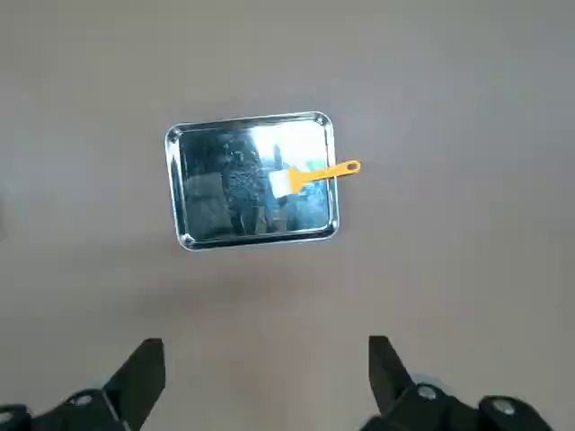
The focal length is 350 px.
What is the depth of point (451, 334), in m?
0.613
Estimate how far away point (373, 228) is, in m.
0.589
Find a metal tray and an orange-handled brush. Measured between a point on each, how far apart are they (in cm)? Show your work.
Metal tray: pixel (189, 229), depth ≈ 57.8 cm
Orange-handled brush: pixel (309, 175), depth ≈ 56.6 cm
Difference across the image ≈ 21.8 cm
Depth difference = 57.8 − 56.6 = 1.2 cm
Straight-line distance = √(difference across the image² + depth difference²) = √(21.8² + 1.2²) = 21.8 cm
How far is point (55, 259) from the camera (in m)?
0.582
